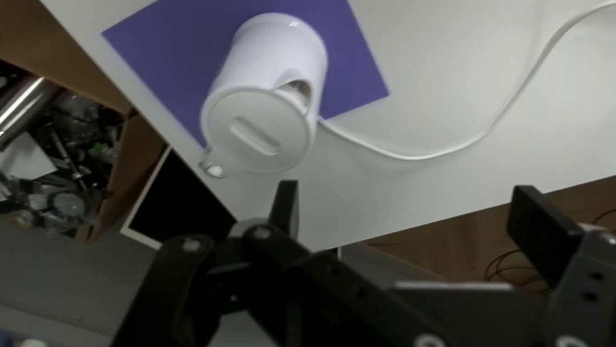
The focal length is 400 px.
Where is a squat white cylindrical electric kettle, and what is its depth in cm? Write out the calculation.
Position in the image: (260, 110)
Edge pixels: (211, 88), (318, 107)
Apparent size = √((318 - 211)² + (107 - 88)²) = 109 px
True size ≈ 11.5 cm
Depth = focal length × true size / apparent size = 400 × 11.5 / 109 = 42.2 cm
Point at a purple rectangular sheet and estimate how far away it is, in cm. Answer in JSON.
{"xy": [170, 40], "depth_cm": 55.8}
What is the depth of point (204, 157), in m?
0.471
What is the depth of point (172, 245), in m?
0.107
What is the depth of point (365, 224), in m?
0.779
